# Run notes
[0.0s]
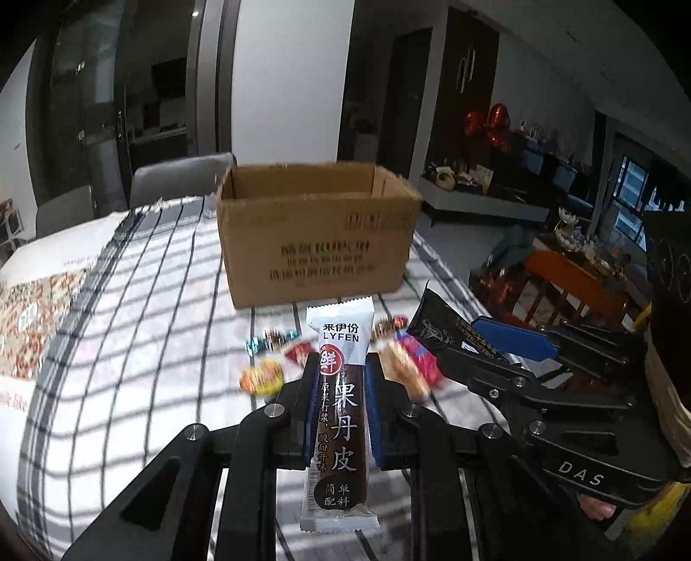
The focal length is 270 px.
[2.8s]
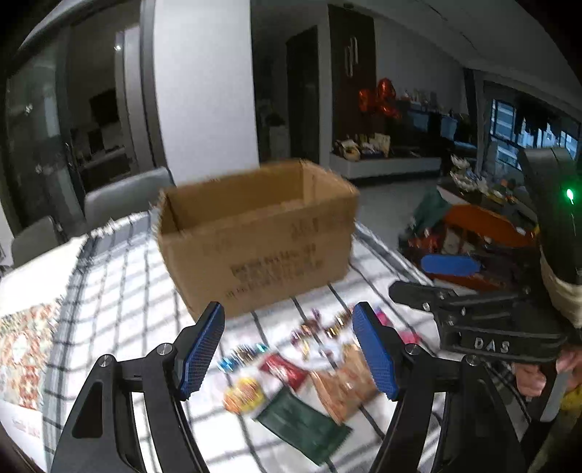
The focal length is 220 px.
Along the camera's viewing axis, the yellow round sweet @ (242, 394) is 8 inches out.
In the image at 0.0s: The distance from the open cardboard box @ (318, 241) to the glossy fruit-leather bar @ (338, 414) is 9 inches.
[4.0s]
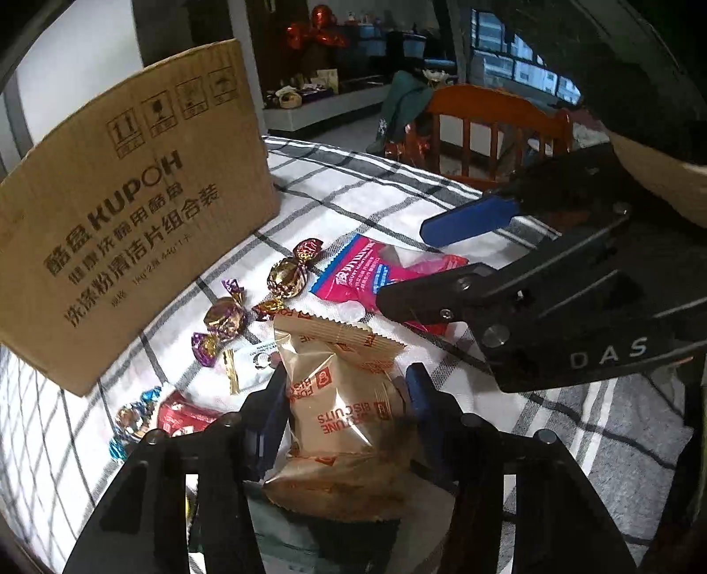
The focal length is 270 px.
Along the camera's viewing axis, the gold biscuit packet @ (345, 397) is 3 inches out.
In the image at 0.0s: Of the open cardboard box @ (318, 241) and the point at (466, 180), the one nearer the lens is the open cardboard box @ (318, 241).
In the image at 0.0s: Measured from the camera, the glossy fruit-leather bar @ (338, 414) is 4 inches away.
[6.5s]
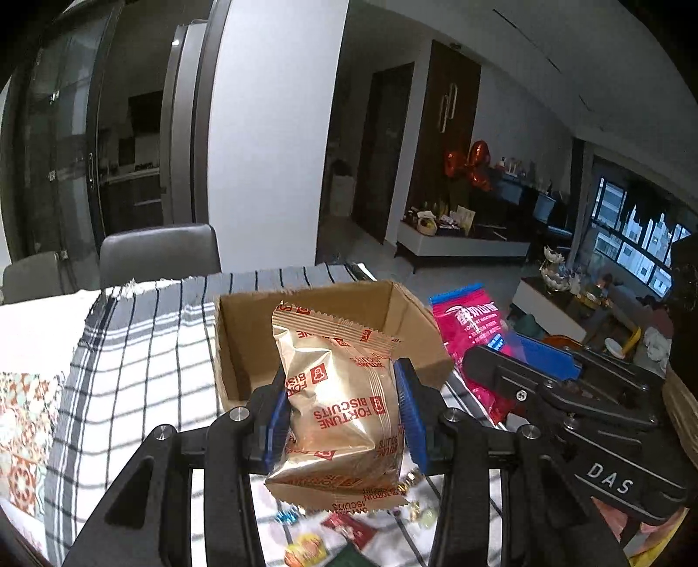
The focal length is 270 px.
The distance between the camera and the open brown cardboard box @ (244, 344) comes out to 13 inches.
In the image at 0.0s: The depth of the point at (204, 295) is 14 inches.
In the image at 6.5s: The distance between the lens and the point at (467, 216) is 95 inches.
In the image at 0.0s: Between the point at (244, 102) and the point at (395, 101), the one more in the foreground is the point at (244, 102).
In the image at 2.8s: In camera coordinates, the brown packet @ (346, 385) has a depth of 7 inches.
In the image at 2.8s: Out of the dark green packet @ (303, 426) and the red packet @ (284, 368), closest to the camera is the dark green packet.
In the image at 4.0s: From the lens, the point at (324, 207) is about 9 inches away.
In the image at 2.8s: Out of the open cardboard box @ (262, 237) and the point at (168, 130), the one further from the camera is the point at (168, 130).
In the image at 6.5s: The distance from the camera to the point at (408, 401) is 4 inches.
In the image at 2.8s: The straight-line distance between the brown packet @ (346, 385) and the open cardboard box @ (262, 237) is 7 inches.
